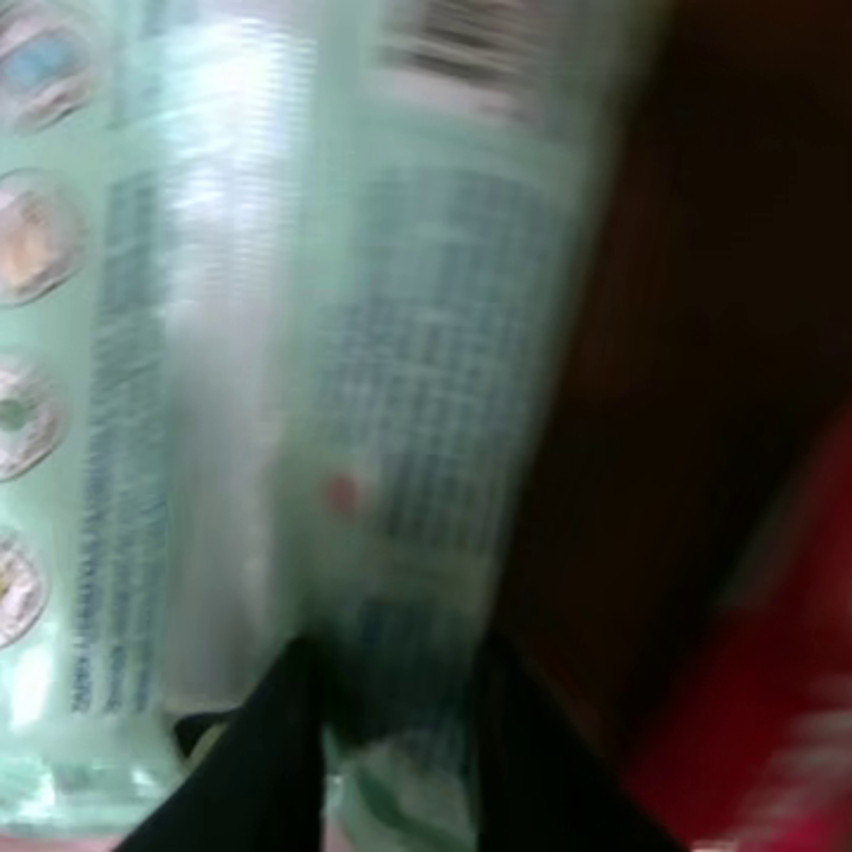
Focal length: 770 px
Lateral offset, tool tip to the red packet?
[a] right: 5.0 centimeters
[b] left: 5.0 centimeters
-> [a] right: 5.0 centimeters
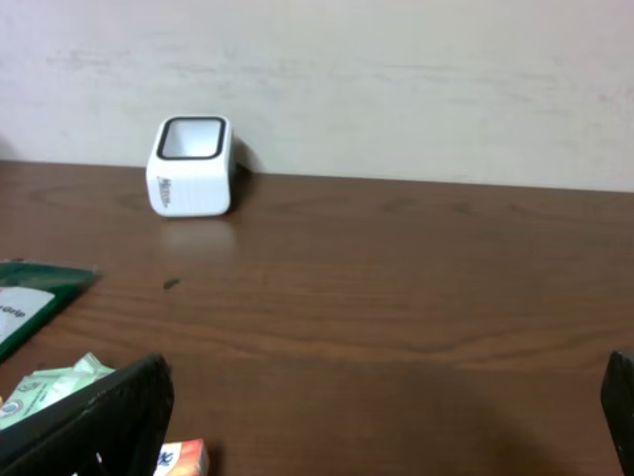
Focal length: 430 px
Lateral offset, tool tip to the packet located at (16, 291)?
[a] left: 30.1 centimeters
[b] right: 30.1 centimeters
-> [a] left: 30.1 centimeters
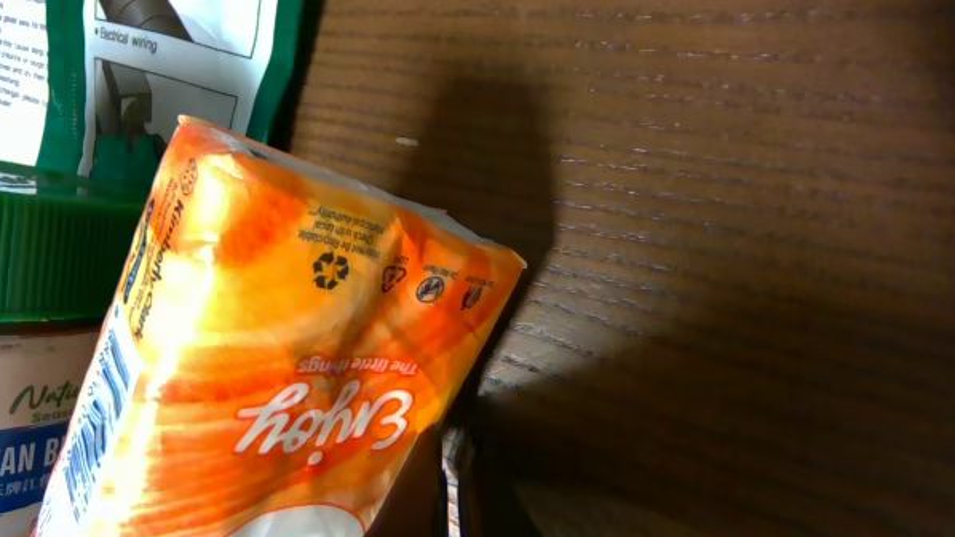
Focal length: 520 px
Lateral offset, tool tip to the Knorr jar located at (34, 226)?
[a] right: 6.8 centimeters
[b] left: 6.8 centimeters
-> [b] left: 6.8 centimeters
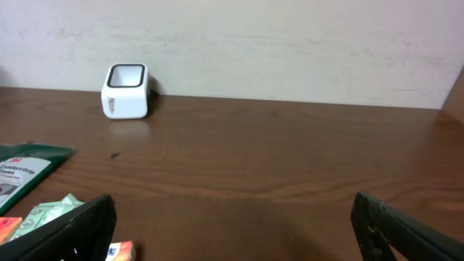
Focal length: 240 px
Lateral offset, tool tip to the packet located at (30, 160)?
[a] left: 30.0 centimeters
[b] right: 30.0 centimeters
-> [a] left: 30.0 centimeters
